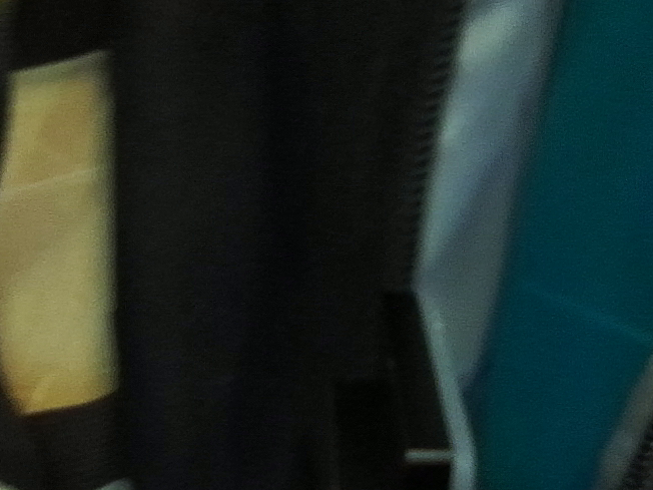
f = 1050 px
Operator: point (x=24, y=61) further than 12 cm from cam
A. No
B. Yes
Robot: B.
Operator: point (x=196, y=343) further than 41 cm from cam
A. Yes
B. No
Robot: B.
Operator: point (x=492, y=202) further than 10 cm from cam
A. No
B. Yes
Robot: B.
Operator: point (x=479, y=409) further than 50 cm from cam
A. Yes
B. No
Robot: B.
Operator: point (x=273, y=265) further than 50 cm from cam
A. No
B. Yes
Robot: A.
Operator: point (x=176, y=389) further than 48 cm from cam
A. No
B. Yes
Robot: A.
